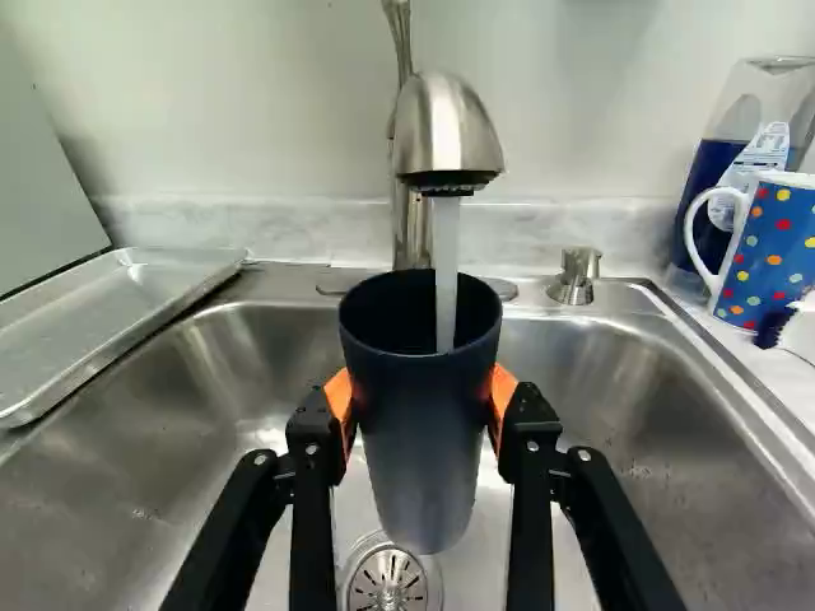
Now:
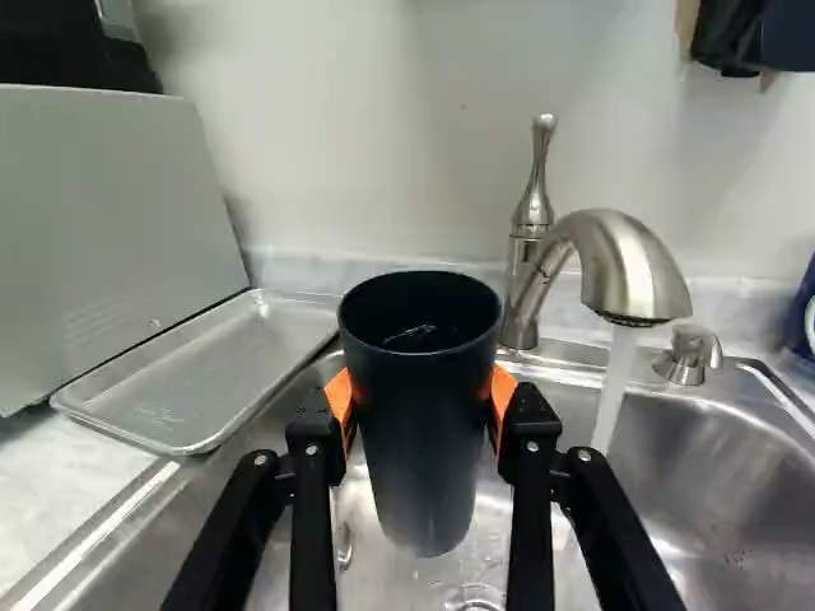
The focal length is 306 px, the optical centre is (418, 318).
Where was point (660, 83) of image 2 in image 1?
out of view
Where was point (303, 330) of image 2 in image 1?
[174, 289]
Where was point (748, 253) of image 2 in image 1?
[636, 172]
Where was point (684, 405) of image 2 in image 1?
[574, 324]
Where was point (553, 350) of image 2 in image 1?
hidden
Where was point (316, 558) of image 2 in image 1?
on the gripper
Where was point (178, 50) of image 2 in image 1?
out of view
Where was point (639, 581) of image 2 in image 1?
on the gripper
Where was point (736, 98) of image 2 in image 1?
out of view
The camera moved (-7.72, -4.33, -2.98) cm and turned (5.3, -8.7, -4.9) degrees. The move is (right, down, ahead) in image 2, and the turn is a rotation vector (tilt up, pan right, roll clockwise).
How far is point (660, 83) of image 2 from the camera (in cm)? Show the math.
Same point in image 1: out of view, so can't triangulate
Estimated depth ≈ 33.6 cm
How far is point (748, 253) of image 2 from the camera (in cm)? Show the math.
Same point in image 1: (636, 172)
Lens distortion: too large to triangulate
Estimated depth ≈ 38.5 cm
